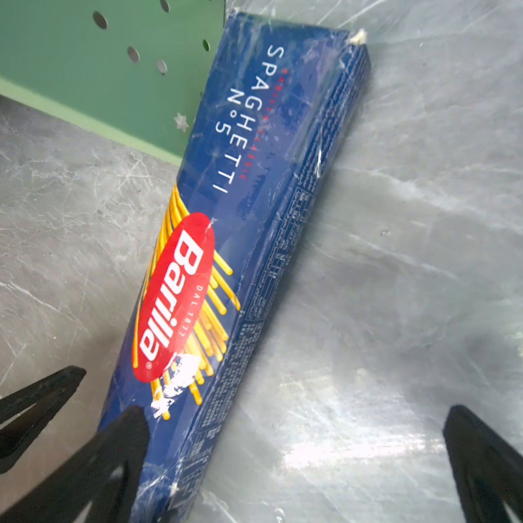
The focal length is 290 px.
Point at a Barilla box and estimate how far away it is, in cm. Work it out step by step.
Pixel: (288, 77)
Edges: (155, 246), (276, 286)
Apparent size = sqrt((276 - 155)^2 + (286 - 246)^2) = 127 px
Physical size ≈ 6.3 cm
Depth = focal length * physical size / apparent size = 290 * 6.3 / 127 = 14.4 cm
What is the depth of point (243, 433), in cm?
17.2
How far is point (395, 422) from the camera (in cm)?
13.9
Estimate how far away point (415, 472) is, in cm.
13.4
